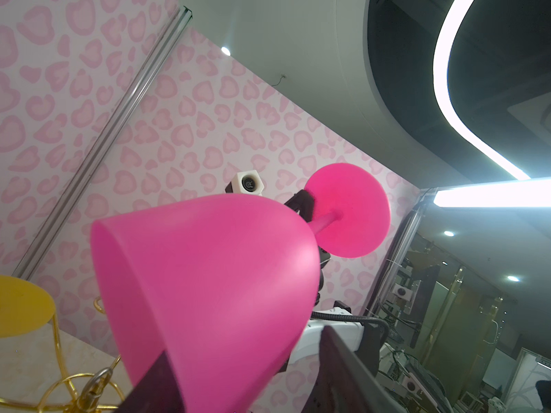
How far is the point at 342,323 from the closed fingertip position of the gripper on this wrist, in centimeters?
36.6

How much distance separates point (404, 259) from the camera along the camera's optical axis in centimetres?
88.7

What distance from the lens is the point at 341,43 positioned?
1864mm

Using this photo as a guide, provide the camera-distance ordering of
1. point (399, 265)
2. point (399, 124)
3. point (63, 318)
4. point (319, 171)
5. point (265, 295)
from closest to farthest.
point (265, 295) → point (319, 171) → point (63, 318) → point (399, 265) → point (399, 124)

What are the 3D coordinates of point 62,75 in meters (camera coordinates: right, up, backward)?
(-0.449, 0.259, -0.447)

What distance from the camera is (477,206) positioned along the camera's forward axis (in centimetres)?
71.8

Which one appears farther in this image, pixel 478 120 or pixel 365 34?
pixel 478 120

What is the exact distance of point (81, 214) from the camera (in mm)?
650

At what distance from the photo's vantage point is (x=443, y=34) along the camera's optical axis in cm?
148.6

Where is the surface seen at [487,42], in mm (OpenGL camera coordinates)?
(1439, 1053, -1730)

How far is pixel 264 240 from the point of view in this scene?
0.10m

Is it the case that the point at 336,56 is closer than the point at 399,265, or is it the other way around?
the point at 399,265

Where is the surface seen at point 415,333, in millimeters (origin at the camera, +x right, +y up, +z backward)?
(388, -335, -690)

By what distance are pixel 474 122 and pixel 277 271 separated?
2.61 meters

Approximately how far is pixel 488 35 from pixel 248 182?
2274mm

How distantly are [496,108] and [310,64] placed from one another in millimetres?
1468

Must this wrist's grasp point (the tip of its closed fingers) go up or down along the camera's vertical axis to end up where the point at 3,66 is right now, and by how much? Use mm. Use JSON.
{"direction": "up", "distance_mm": 270}

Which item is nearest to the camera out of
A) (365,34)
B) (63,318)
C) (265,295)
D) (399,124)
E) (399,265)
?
(265,295)

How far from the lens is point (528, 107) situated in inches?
70.34

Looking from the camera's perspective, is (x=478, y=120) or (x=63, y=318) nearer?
(x=63, y=318)

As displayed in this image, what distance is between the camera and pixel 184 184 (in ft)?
2.40

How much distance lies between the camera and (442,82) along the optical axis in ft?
5.75

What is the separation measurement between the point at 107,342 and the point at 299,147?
858 mm

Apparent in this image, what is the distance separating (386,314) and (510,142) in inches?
85.68

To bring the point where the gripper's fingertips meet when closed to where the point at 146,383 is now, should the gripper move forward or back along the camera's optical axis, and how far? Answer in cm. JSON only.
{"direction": "back", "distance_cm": 3.1}

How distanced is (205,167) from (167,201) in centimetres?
16.0

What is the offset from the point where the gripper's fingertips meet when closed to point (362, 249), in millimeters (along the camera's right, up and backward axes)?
(79, 18, -104)
